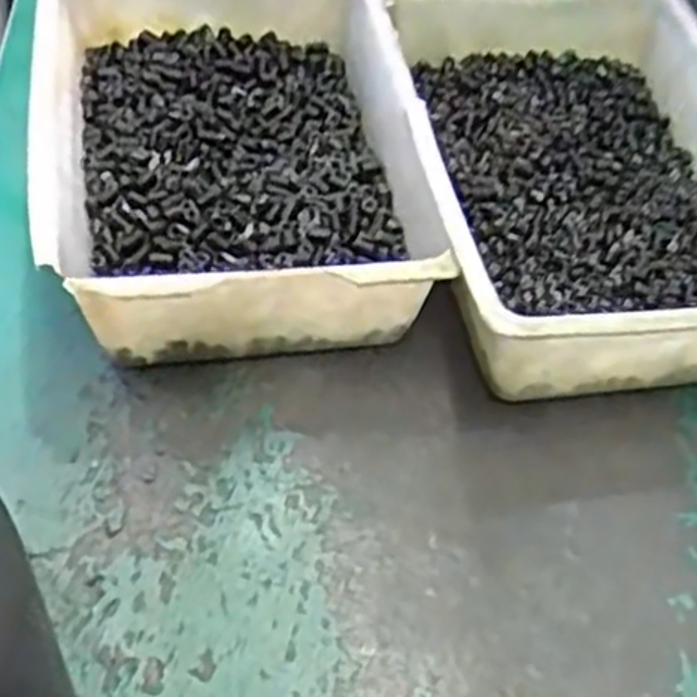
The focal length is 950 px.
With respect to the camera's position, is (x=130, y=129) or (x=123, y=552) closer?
(x=123, y=552)

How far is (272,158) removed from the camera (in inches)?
15.34

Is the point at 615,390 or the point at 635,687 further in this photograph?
the point at 615,390

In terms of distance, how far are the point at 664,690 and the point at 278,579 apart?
12.1 cm

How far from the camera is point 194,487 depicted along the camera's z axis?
314mm

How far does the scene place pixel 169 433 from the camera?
327 mm

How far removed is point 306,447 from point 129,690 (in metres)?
0.10

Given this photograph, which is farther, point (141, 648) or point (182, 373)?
point (182, 373)

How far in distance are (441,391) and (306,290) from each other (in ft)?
0.22

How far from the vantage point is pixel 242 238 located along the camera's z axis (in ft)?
1.17

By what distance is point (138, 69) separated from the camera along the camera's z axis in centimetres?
41.3

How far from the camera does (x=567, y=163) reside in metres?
0.39

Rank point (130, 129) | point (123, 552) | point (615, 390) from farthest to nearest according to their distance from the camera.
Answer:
point (130, 129) → point (615, 390) → point (123, 552)

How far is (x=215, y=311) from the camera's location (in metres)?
0.32

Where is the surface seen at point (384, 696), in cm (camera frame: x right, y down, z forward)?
(1.0, 10.1, 26.9)

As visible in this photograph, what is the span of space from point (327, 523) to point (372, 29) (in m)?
0.21

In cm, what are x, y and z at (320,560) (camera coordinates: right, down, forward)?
(-0.9, 6.7, 29.7)

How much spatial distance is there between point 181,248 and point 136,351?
0.04 meters

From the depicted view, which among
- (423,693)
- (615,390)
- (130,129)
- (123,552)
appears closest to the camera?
(423,693)

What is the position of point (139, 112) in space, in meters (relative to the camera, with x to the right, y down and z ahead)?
(-0.083, -0.093, 0.391)

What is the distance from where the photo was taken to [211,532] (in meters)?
0.30

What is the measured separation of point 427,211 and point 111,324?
0.11 meters

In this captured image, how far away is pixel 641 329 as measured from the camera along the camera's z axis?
0.29 metres
